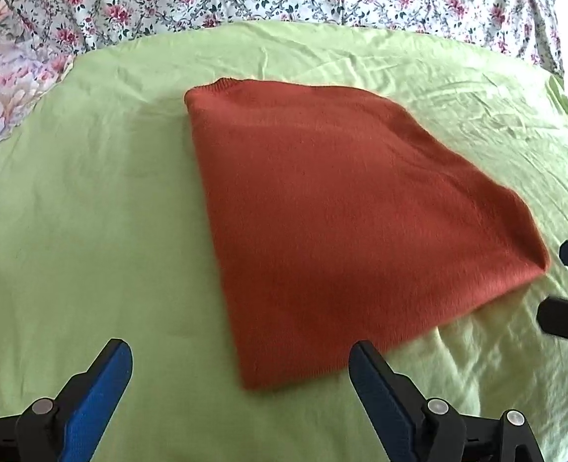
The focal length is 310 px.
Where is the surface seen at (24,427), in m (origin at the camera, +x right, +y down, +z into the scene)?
(-0.064, 0.049, 0.044)

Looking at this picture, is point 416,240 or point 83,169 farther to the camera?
point 83,169

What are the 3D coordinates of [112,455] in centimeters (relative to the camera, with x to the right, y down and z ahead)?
(-9.3, 12.7, 11.9)

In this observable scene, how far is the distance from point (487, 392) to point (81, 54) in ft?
2.72

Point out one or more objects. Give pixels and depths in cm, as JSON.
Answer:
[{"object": "rust-red knitted garment", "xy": [346, 224], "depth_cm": 19.2}]

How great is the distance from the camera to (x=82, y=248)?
0.22 metres

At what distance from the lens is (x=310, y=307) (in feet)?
0.54

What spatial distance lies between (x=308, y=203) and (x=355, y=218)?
32 millimetres

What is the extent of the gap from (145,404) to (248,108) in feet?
0.92

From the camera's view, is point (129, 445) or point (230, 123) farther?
point (230, 123)

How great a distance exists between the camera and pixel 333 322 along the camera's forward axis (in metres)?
0.16

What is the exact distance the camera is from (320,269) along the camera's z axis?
0.18m

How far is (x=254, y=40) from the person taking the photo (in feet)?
1.57

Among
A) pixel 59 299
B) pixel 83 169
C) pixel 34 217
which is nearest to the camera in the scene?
pixel 59 299

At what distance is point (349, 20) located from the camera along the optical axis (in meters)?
0.52

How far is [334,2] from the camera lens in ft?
1.62

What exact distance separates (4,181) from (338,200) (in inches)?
16.51

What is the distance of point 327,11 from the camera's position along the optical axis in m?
0.51
